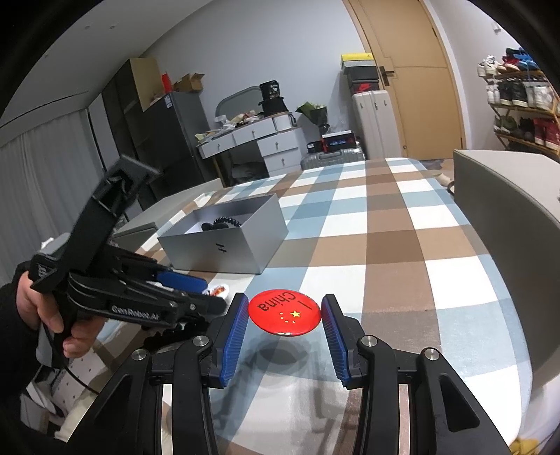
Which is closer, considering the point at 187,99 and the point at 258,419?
the point at 258,419

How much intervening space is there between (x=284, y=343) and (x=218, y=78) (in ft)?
8.576

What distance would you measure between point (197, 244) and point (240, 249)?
71 mm

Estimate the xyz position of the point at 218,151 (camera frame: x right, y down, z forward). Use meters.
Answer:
(-0.628, -0.859, 1.826)

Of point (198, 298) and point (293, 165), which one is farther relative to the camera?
point (293, 165)

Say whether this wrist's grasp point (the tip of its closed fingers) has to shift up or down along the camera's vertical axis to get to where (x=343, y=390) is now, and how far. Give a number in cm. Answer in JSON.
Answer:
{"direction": "down", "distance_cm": 5.9}

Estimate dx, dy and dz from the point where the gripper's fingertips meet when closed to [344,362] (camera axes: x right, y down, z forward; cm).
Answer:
(2.1, 0.7, -6.0)

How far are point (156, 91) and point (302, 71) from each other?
1.742 metres

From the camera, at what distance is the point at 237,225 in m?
0.317

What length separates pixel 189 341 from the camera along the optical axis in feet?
0.239

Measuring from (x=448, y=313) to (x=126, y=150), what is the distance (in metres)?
3.185

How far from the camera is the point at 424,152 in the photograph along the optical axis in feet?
5.744

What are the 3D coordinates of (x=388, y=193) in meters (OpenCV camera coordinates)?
(0.179, -0.088, 0.342)

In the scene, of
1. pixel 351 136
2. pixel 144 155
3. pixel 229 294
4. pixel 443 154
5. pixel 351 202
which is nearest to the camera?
pixel 229 294

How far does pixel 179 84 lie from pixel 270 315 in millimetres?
2724

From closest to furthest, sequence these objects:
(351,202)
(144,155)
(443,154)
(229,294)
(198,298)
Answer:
1. (198,298)
2. (229,294)
3. (351,202)
4. (443,154)
5. (144,155)

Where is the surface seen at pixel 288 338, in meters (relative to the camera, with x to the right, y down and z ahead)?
(0.002, 0.077, 0.164)

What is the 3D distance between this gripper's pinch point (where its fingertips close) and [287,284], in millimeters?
94

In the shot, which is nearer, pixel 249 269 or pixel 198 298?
pixel 198 298

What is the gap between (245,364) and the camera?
0.151 metres

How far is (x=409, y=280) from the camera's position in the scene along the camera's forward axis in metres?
0.172

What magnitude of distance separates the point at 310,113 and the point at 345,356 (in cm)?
199.4

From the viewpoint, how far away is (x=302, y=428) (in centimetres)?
9.6

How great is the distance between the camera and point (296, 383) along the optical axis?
4.99 inches

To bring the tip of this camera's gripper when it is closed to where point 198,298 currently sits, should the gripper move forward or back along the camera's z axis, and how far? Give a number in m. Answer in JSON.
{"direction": "forward", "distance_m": 0.043}

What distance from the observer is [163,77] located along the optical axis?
1.626m

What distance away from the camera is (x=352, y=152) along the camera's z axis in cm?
134.5
